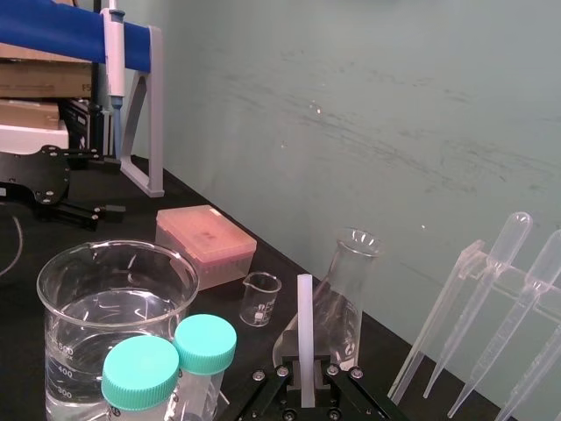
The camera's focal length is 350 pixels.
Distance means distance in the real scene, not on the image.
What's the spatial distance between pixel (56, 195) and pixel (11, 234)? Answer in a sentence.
The distance from pixel (56, 195) to pixel (11, 234) is 18 centimetres.

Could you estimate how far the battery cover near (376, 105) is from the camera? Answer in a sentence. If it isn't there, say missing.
missing

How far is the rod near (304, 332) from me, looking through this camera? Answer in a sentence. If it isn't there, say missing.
By my estimate, the rod near (304, 332) is 15 centimetres from the camera.

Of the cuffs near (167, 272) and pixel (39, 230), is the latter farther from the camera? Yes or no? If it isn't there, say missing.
missing

